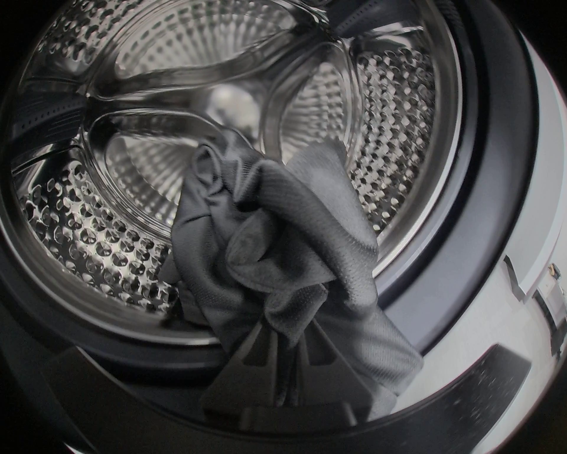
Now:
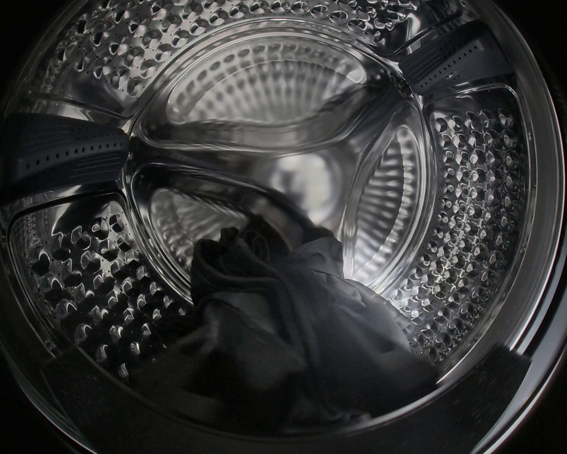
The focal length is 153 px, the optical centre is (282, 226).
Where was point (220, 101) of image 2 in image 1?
[161, 54]
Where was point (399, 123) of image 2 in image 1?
[323, 60]
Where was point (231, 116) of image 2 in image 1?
[171, 64]
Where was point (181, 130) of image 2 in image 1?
[128, 83]
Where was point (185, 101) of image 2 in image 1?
[130, 59]
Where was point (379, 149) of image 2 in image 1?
[300, 77]
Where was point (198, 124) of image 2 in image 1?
[142, 75]
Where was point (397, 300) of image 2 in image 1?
hidden
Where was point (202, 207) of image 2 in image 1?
[150, 144]
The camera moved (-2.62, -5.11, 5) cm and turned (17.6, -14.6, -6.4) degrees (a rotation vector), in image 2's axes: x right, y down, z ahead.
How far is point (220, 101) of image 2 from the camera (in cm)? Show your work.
Match in image 1: (161, 54)
Lens distortion: too large to triangulate
Depth by eye: about 13.9 cm
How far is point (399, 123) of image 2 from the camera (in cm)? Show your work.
Match in image 1: (323, 60)
Lens distortion: too large to triangulate
Depth by eye: about 16.8 cm
